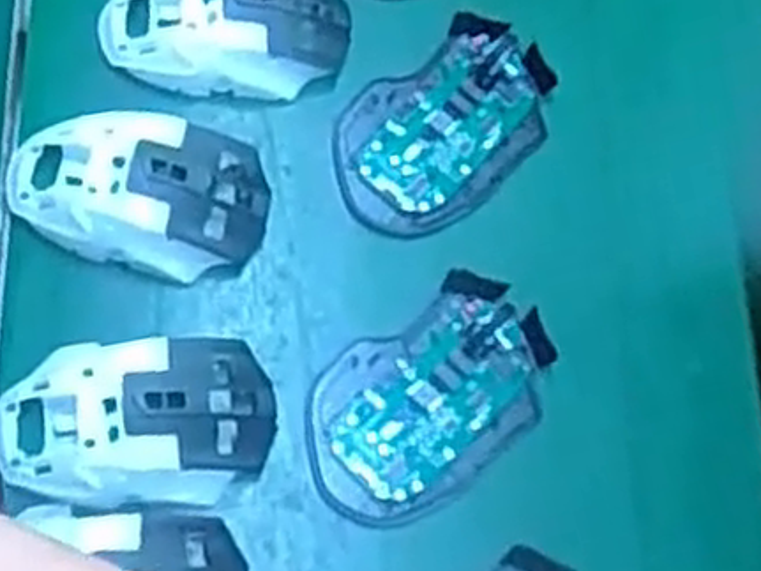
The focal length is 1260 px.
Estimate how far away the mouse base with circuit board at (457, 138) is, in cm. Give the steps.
Edges: (348, 208), (541, 52)
Physical size ≈ 11.6 cm
Size in the image = sqrt((541 - 348)^2 + (208 - 52)^2) = 248 px
Distance from the camera = focal length * physical size / size in the image = 1260 * 11.6 / 248 = 58.9 cm
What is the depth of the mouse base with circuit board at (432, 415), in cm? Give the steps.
Edges: (315, 485), (540, 317)
Physical size ≈ 12.0 cm
Size in the image = sqrt((540 - 315)^2 + (485 - 317)^2) = 281 px
Distance from the camera = focal length * physical size / size in the image = 1260 * 12.0 / 281 = 53.8 cm
